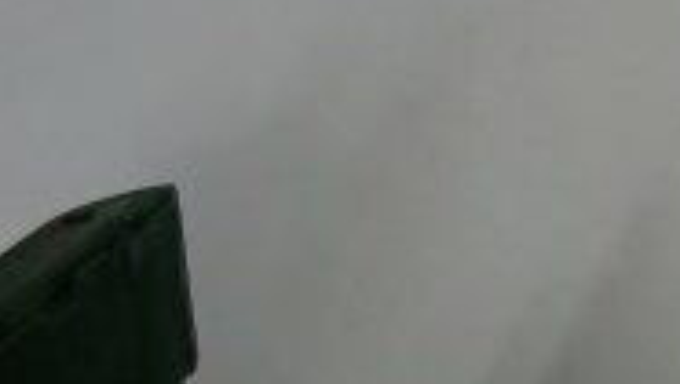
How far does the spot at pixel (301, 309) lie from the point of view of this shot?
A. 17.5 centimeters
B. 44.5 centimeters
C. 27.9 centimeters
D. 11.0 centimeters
A
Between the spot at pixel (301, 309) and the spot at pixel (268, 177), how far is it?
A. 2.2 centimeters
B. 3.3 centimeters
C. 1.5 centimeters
B
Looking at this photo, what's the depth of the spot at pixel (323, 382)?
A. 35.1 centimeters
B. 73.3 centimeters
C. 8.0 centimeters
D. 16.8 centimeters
D
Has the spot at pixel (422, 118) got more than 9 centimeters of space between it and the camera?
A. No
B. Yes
B
